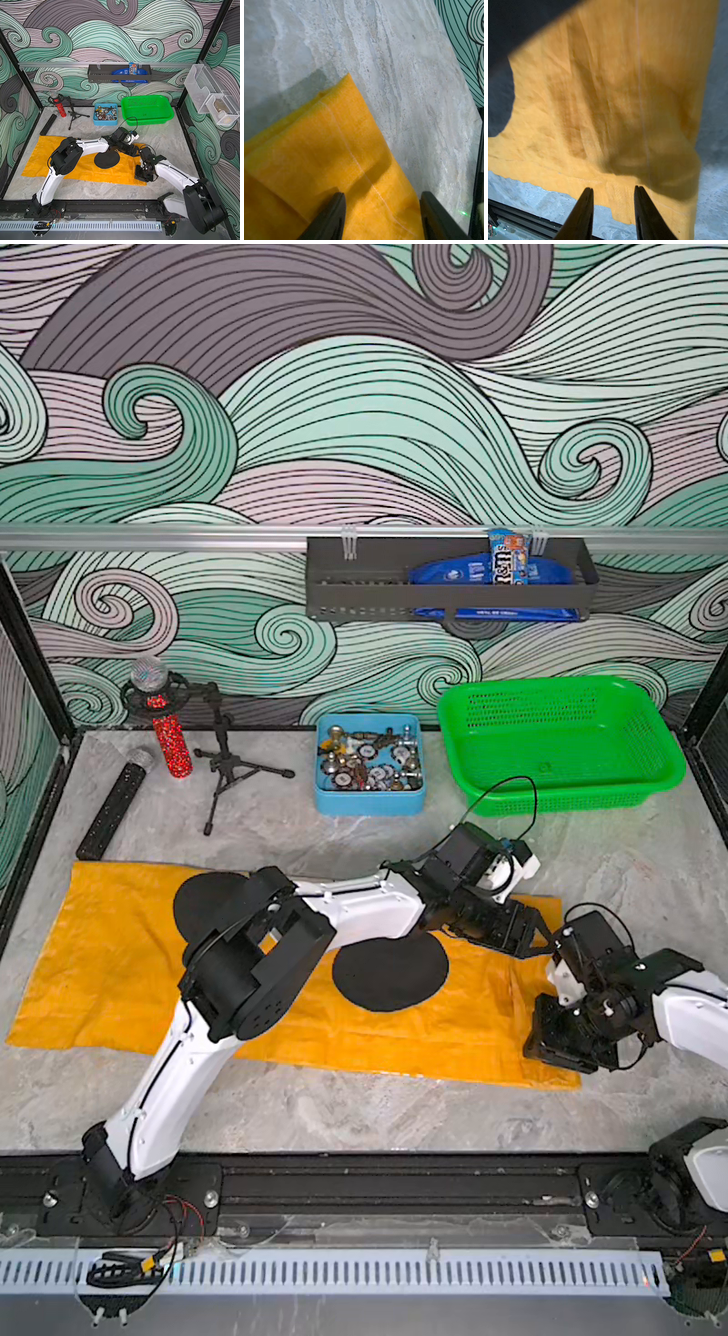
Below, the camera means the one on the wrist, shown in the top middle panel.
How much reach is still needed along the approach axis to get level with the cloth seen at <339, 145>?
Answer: 26 mm
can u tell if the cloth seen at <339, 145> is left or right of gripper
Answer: left
